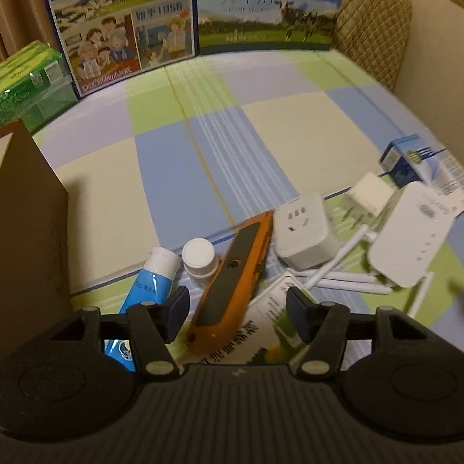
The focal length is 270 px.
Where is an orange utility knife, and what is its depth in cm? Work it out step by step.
Pixel: (230, 278)
Edges: (215, 275), (254, 293)
Apparent span = sqrt((254 - 215)^2 + (293 - 275)^2) = 43 px
True span: about 3.1 cm
Depth = focal length * true span / apparent span = 270 * 3.1 / 43 = 19.5 cm
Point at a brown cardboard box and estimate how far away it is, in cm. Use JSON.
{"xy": [23, 221], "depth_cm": 15.5}
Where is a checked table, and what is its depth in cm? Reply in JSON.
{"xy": [281, 124], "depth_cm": 32.3}
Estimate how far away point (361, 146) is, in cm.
31.4
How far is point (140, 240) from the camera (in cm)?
24.0
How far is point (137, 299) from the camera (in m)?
0.197
